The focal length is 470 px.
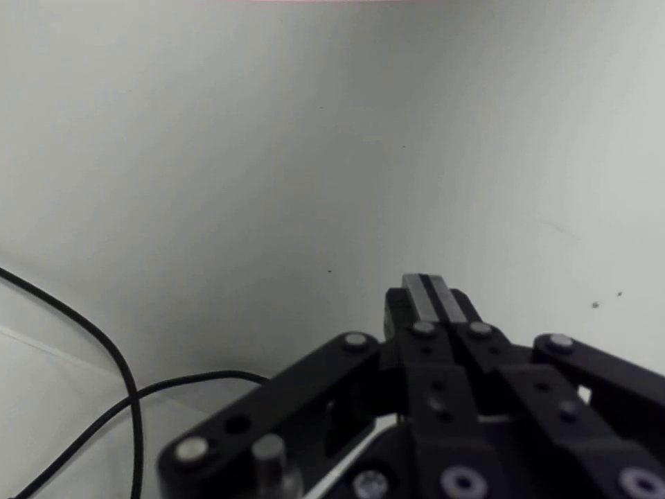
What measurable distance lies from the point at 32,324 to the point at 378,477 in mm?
474

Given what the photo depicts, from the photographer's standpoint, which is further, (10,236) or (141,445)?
(10,236)

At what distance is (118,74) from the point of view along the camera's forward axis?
0.355 m

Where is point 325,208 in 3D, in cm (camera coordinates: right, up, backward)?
(-0.6, 3.2, -36.9)

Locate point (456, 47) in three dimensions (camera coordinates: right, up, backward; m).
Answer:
(0.083, 0.135, -0.317)

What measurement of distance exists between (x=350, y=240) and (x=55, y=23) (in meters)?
0.272

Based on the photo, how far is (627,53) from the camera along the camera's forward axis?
0.304 metres

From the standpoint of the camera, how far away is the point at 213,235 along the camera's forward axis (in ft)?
1.282

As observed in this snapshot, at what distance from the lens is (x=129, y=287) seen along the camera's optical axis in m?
0.420

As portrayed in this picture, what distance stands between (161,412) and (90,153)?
0.241 meters

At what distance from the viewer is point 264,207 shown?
37.6cm

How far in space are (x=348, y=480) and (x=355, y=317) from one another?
0.321 m

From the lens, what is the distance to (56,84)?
1.197ft

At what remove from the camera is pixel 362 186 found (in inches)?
14.12

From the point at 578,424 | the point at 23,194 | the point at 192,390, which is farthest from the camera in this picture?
the point at 192,390

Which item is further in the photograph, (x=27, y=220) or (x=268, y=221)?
(x=27, y=220)

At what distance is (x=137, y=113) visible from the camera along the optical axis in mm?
364

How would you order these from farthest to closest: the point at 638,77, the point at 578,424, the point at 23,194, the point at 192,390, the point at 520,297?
the point at 192,390 > the point at 23,194 > the point at 520,297 > the point at 638,77 > the point at 578,424

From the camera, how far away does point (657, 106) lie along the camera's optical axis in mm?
312

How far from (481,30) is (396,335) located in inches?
10.33

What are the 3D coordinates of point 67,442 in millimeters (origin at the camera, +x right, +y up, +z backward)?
(-216, -158, -387)

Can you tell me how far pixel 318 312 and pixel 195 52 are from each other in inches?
8.75

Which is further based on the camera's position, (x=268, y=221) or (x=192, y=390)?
(x=192, y=390)
